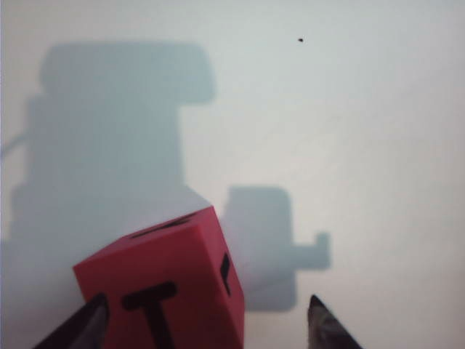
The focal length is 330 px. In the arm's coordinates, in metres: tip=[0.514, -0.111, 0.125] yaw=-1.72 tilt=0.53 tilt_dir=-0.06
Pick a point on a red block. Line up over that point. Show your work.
Red block: at (167, 276)
Going straight down, the gripper lands at: (215, 283)
Gap right in the picture ≈ -0.017 m
Gap up in the picture ≈ 0.003 m
Picture right, in the arm's axes = (cos(yaw), sin(yaw)) = (cos(-1.72), sin(-1.72)) = (-0.149, -0.989)
Picture up, in the arm's axes = (-sin(yaw), cos(yaw)) = (0.989, -0.149)
Move = gap right * picture right + gap up * picture up = -0.017 * (-0.149, -0.989) + 0.003 * (0.989, -0.149) = (0.005, 0.016) m
New position = tip + move = (0.514, -0.111) + (0.005, 0.016) = (0.519, -0.095) m
Length of the move = sqrt(0.005^2 + 0.016^2) = 0.017 m
Lined up before moving (within 0.02 m)? 0.017 < 0.02, so yes
